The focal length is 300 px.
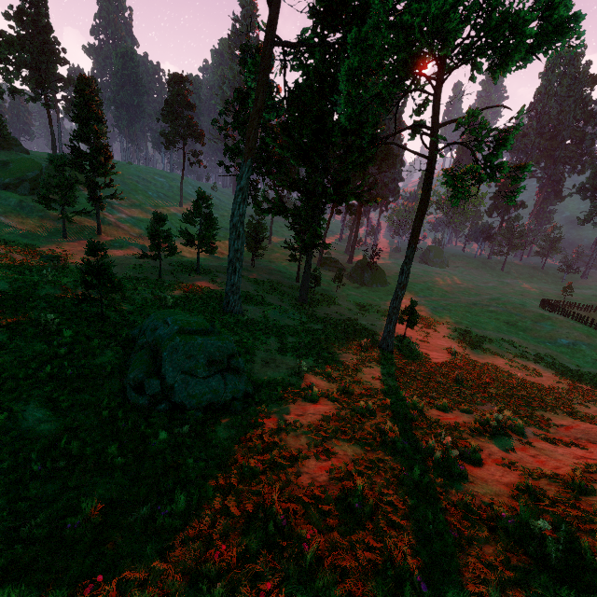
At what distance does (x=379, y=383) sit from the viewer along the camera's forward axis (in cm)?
1451

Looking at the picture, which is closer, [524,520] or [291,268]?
[524,520]

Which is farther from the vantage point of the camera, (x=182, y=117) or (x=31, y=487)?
(x=182, y=117)

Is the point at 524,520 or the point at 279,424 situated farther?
the point at 279,424

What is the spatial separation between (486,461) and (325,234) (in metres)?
52.5

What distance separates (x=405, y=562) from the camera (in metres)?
4.21

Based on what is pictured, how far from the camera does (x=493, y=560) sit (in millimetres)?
4629

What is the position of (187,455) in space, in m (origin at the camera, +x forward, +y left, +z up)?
(6.97, 2.60, -3.67)

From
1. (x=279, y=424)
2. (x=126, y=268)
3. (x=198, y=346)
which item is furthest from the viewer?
(x=126, y=268)

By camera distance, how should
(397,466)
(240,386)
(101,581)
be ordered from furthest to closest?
(240,386)
(397,466)
(101,581)

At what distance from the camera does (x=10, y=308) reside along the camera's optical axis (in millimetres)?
11977

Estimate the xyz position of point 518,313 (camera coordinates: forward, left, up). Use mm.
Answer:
(40750, -29989, -2101)

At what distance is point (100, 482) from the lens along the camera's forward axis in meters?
5.87

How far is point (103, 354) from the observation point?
36.1 feet

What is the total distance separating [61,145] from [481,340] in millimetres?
89222

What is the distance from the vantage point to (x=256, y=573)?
169 inches

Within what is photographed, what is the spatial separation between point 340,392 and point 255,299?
1818 cm

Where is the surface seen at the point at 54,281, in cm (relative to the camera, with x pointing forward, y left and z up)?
(1625, 1328, 94)

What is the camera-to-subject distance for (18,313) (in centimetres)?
1170

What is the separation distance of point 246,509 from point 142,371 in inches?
224

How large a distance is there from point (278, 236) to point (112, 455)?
244 ft

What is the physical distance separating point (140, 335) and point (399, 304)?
52.4 feet

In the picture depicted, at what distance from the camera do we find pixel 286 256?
6159 cm
